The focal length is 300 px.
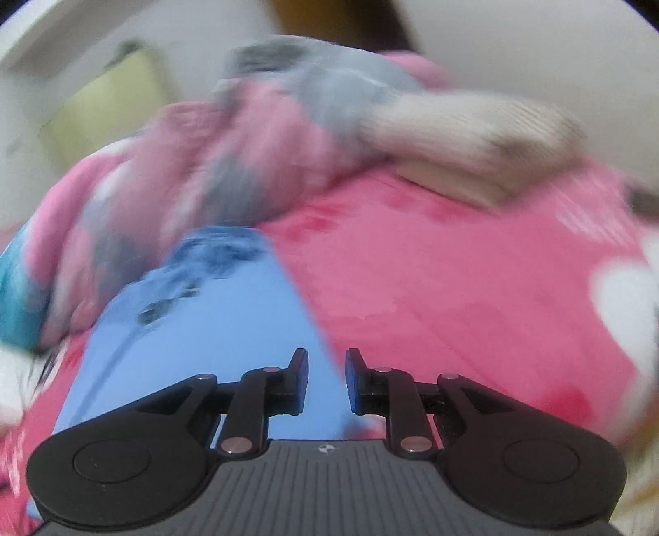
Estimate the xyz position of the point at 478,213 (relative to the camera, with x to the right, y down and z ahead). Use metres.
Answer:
(0.198, -0.089, 0.360)

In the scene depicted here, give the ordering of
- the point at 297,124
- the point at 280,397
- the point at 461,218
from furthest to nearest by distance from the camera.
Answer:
the point at 297,124
the point at 461,218
the point at 280,397

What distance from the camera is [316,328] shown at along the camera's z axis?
0.312m

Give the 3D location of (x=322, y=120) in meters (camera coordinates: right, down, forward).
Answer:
(-0.006, -0.327, 0.568)

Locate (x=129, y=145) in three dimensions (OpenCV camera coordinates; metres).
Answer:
(-0.528, -0.369, 0.657)

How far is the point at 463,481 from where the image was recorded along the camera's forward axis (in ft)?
0.149

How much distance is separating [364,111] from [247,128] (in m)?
0.236

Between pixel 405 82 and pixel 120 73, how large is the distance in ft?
6.123

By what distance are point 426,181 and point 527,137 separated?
188mm

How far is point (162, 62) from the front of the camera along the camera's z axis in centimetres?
155.2

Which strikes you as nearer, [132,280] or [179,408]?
[179,408]

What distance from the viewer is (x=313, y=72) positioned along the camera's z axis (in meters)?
0.598

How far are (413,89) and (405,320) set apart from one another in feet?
1.682

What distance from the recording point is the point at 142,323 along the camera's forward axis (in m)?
0.492

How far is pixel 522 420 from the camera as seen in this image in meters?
0.060

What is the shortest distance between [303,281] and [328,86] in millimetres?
457

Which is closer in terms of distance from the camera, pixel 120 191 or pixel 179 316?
pixel 179 316

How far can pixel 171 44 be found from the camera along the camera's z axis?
59.44 inches

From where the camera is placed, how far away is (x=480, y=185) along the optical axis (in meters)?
0.353

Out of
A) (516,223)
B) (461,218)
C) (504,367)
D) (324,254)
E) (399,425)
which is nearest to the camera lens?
(399,425)

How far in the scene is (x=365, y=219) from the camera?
0.464m

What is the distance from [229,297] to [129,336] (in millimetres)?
234

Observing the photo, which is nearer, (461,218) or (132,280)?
(461,218)
